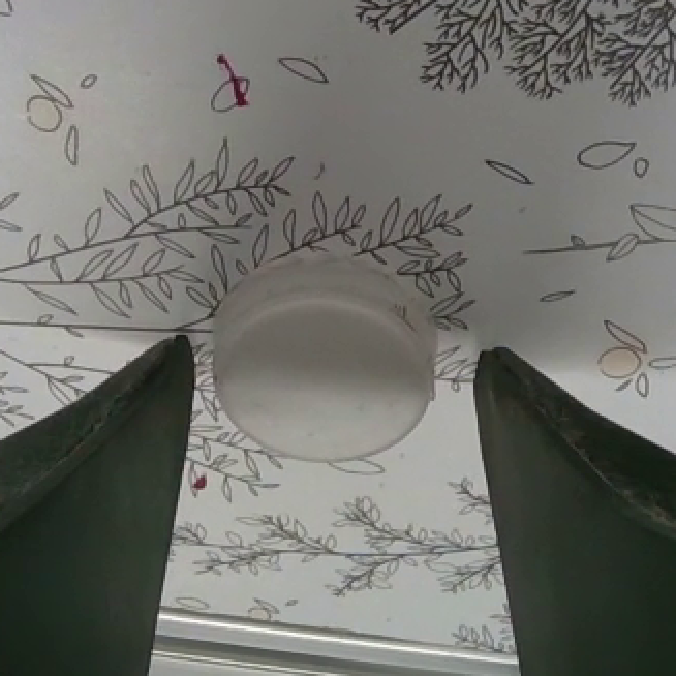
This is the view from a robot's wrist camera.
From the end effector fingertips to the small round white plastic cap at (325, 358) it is 8 millimetres.
